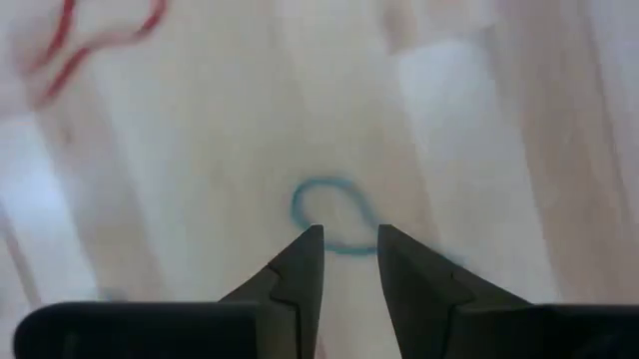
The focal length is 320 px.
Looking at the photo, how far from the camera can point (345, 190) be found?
0.152m

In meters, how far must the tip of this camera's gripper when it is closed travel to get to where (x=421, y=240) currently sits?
0.056

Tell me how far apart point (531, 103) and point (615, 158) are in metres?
0.043

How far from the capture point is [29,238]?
6.89 inches

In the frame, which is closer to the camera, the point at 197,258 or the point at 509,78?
the point at 509,78

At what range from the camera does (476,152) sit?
14.3cm

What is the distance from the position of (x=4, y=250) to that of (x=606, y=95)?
307 mm

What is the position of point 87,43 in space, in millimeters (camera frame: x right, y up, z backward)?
(-113, 67, -156)

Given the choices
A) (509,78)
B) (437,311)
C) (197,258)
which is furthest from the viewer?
(197,258)

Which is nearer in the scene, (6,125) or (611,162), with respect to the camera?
(611,162)

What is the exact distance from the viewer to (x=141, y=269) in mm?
170

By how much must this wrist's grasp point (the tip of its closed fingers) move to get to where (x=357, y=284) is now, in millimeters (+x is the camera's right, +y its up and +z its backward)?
(7, -32, -48)

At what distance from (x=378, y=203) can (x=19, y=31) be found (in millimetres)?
195

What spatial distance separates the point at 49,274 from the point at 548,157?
25.9 centimetres

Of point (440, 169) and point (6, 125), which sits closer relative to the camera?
point (440, 169)

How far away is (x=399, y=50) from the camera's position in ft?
0.461

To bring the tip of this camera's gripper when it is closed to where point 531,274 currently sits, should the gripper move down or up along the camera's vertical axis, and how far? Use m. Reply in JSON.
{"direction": "down", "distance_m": 0.024}

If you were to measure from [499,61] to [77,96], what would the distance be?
0.199 meters

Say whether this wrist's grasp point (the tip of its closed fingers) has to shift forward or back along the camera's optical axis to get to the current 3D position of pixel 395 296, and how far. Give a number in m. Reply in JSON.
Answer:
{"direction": "back", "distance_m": 0.023}

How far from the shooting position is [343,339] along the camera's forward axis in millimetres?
163

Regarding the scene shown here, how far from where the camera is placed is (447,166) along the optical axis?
145 millimetres

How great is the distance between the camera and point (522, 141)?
0.140 metres

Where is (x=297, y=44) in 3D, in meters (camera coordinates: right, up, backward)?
(-0.011, 0.062, -0.145)

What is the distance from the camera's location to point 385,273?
9.5cm

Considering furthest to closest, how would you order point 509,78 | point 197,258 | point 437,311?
1. point 197,258
2. point 509,78
3. point 437,311

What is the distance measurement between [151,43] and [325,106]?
0.088 meters

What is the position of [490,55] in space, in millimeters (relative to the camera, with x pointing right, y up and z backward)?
(72, 54, -137)
